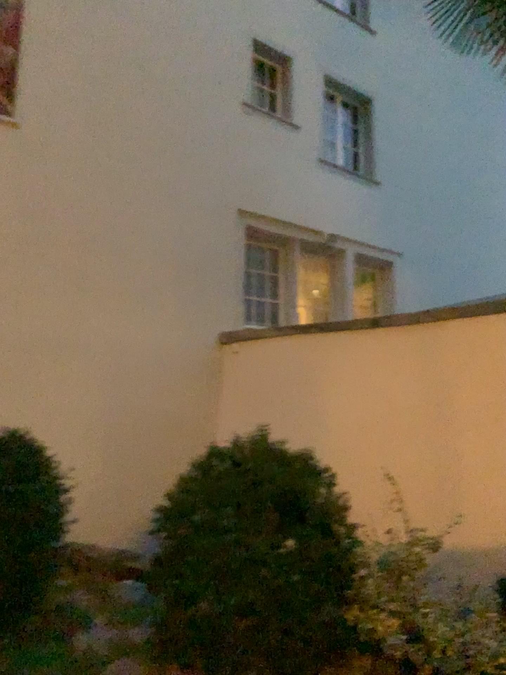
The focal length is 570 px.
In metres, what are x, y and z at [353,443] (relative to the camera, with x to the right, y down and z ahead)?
(0.86, 0.96, 4.79)

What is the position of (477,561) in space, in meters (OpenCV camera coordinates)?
(1.57, 1.62, 3.95)

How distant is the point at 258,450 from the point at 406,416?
2.27m

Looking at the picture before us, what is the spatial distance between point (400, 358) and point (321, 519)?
252cm

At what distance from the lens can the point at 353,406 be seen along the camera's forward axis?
4.88 m

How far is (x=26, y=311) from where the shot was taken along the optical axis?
470 cm

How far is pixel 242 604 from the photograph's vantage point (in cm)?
224

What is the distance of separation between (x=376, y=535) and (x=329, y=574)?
237 centimetres

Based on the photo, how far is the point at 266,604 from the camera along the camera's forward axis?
7.25 ft

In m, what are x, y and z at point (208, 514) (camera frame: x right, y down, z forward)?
(-0.19, 0.80, 2.47)

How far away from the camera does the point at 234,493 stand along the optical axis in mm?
2488

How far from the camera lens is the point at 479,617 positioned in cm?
222

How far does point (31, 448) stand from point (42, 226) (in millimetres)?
2644

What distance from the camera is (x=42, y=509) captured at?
269cm

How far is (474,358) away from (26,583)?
3334 millimetres

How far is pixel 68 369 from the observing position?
4.89 m

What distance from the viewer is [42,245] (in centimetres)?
484
